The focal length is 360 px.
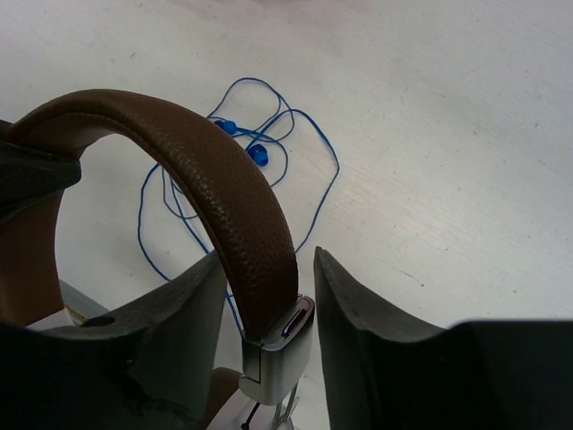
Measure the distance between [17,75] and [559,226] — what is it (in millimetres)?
481

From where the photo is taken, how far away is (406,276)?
0.966ft

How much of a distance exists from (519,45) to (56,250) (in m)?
0.428

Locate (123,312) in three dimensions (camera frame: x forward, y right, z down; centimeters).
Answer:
(8.4, -3.8, 2.3)

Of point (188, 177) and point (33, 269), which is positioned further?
point (33, 269)

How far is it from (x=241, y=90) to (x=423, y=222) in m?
0.188

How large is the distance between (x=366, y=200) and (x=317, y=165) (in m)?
0.049

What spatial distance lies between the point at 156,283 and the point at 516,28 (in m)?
0.365

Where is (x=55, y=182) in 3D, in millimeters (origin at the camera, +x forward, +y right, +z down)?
(160, -103, -14)

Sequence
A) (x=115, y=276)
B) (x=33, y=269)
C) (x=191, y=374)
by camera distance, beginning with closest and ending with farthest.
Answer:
(x=191, y=374), (x=33, y=269), (x=115, y=276)

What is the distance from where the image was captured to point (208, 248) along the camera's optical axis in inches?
12.09

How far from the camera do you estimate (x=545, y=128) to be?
29.0 centimetres

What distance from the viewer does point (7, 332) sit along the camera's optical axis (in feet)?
0.110

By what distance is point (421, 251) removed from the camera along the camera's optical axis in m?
0.294

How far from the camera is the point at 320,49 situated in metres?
0.305

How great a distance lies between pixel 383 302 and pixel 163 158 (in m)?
0.074

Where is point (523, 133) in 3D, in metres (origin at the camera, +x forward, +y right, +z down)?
(0.291, 0.191, -0.066)

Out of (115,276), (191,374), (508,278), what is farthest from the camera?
(115,276)

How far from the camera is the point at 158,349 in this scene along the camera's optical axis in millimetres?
64

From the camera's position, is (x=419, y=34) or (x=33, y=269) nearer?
(x=33, y=269)

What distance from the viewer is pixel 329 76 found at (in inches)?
11.95

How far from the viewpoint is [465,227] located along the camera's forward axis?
29.2 centimetres

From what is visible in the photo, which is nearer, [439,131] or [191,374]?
[191,374]
